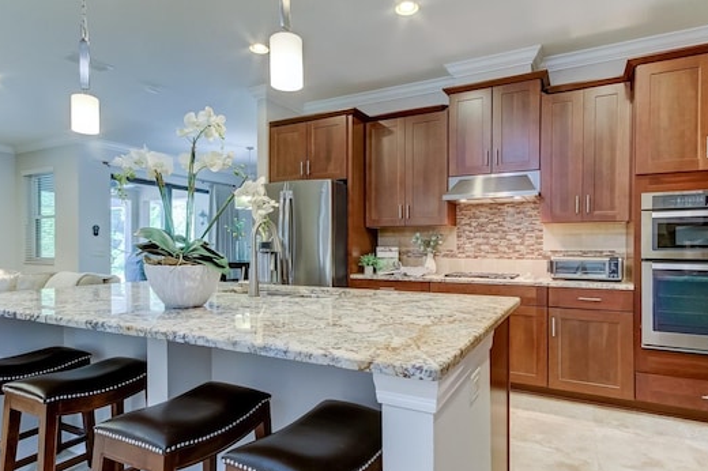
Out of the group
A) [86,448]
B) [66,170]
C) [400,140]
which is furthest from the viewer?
[66,170]

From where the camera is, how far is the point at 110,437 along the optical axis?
1201 mm

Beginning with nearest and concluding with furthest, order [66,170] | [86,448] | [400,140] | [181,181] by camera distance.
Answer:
[86,448] < [400,140] < [66,170] < [181,181]

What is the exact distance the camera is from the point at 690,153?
269 cm

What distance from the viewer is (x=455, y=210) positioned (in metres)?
3.91

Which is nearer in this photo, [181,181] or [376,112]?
[376,112]

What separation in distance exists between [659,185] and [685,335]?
969 mm

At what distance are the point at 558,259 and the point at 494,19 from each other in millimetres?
1770

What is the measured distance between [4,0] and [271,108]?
7.10 feet

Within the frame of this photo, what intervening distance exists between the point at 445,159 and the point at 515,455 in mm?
2345

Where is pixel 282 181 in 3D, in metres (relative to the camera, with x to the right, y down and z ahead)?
(-0.70, -0.53, 4.22)

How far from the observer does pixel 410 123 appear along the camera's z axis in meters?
3.92

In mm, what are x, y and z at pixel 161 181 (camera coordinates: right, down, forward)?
(-764, -213, 1715)

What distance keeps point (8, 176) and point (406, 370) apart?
26.5ft

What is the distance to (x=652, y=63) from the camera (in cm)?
282

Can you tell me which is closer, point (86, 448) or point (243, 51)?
point (86, 448)

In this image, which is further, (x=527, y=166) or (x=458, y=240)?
(x=458, y=240)

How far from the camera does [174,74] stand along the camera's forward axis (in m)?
3.93

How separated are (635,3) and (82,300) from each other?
3.54 meters

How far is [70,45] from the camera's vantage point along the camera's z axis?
3.36 meters

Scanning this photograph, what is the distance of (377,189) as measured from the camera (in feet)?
13.4

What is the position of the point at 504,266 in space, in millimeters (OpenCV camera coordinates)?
(1327, 271, 3753)

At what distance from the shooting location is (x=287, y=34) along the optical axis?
1.57m
